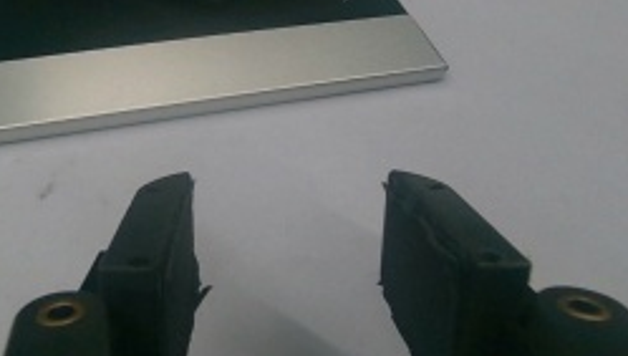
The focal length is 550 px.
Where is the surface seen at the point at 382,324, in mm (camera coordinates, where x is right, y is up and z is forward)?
(15, -34, 131)

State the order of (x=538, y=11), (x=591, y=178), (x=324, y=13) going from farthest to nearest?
(x=538, y=11)
(x=324, y=13)
(x=591, y=178)

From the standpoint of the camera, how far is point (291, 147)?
162mm

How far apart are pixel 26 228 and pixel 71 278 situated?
0.019 m

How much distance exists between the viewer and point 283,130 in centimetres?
16.6

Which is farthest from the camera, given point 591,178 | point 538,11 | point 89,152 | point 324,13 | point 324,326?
point 538,11

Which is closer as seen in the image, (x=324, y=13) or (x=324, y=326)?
(x=324, y=326)

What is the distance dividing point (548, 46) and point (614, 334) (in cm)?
16.9

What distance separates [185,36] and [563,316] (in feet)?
0.485

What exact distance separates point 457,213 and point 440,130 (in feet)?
0.317

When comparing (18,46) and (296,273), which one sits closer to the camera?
(296,273)

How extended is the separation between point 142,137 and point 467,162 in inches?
3.78

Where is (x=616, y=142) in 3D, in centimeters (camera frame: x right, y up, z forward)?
(9.5, 1.1, 18.7)

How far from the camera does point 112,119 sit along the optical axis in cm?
15.5

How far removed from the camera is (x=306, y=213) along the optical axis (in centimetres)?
14.7

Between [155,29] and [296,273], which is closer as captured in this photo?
[296,273]

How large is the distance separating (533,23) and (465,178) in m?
0.090

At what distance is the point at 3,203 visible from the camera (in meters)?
0.133

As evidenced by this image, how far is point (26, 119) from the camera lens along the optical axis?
147mm

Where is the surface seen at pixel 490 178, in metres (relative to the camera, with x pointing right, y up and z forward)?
(0.051, 0.000, 0.167)

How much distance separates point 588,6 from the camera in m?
0.235

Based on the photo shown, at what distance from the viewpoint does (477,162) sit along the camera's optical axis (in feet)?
0.557

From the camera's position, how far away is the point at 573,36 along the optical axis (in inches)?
8.67
